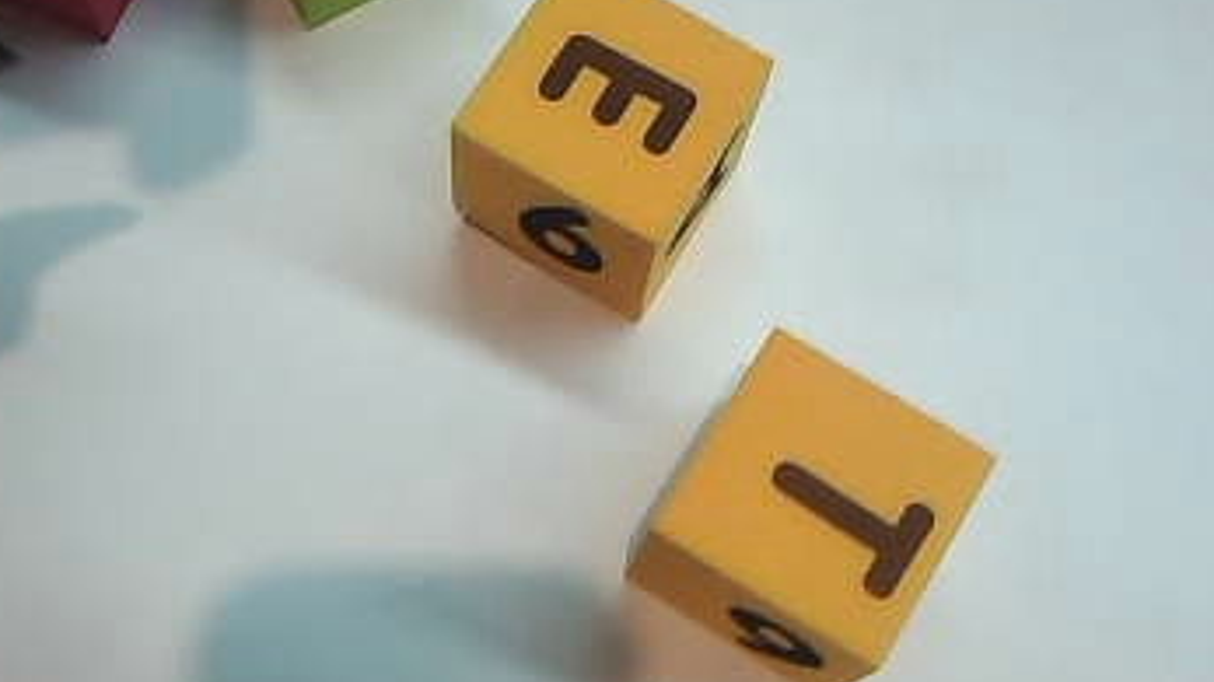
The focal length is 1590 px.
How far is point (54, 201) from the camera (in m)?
0.371
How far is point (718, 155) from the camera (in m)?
0.331
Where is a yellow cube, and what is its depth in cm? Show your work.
Pixel: (603, 127)
Edges: (526, 254), (678, 7)
Size in the image = √((678 − 526)² + (254 − 7)²) = 290 px
Actual size ≈ 6.4 cm
Distance from the camera = focal length × actual size / size in the image = 1590 × 6.4 / 290 = 35.1 cm
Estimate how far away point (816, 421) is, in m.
0.312
